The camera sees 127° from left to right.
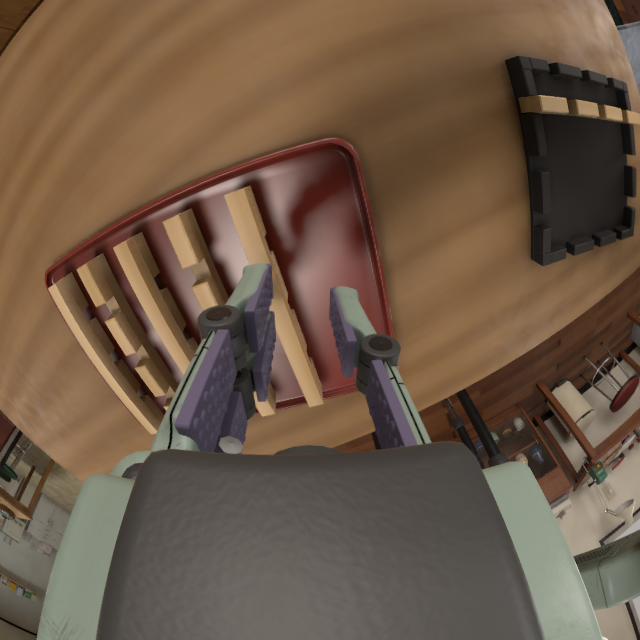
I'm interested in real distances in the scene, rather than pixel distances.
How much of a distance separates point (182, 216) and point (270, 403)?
0.157 meters

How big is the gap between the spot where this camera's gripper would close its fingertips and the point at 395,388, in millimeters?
62

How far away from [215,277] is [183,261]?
2.8 cm

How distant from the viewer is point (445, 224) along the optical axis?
0.188 m

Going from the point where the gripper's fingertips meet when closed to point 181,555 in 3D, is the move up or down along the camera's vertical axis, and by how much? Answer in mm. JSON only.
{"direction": "down", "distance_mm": 15}

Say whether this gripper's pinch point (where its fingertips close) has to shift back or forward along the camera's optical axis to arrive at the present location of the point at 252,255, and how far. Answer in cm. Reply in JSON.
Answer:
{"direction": "forward", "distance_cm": 3.0}

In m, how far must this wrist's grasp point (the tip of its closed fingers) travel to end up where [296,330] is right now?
0.065

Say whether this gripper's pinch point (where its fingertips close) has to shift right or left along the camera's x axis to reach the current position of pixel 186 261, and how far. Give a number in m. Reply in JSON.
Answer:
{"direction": "left", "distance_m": 0.073}

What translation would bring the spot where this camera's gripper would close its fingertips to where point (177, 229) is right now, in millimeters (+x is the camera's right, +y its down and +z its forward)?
(-75, -54, 18)

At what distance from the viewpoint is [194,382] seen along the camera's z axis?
64mm

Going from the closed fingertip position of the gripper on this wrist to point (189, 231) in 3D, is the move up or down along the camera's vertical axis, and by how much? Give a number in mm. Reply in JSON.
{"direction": "up", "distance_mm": 54}

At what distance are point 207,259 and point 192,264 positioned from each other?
1.7 centimetres

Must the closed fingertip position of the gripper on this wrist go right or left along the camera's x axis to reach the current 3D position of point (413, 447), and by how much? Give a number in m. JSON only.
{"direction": "right", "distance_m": 0.017}

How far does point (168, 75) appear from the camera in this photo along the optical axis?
121 mm

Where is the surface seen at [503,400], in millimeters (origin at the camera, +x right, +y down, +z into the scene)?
(1175, 516, 1549)

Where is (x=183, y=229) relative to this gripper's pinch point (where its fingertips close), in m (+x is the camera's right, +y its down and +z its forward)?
(-0.072, -0.054, 0.019)

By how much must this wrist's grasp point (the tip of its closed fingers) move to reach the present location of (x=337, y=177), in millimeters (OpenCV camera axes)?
(19, -89, 33)

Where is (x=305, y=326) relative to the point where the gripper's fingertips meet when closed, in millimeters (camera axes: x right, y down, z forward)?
(-3, 4, 86)

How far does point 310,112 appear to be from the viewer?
5.75 inches

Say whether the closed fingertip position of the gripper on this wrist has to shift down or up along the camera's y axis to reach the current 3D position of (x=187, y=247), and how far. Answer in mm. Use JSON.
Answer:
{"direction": "up", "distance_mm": 44}
